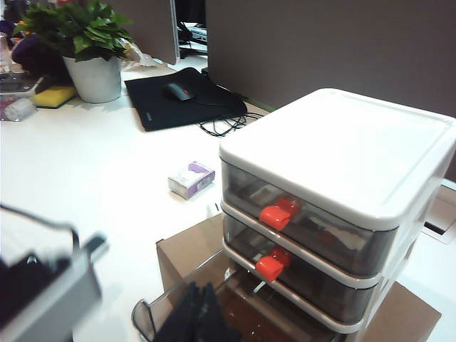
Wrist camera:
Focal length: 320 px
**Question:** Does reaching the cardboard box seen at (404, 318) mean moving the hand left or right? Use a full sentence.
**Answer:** To center on the cardboard box seen at (404, 318), the arm must translate right.

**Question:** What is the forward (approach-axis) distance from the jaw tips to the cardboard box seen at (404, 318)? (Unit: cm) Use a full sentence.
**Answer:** Projected onto the approach axis, the distance from the fingertips to the cardboard box seen at (404, 318) comes to 11.9 cm.

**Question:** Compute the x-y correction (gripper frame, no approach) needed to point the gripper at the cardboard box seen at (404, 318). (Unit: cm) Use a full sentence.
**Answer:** The in-plane displacement from the gripper axis to the cardboard box seen at (404, 318) amounts to 16.0 cm right and 18.3 cm down.

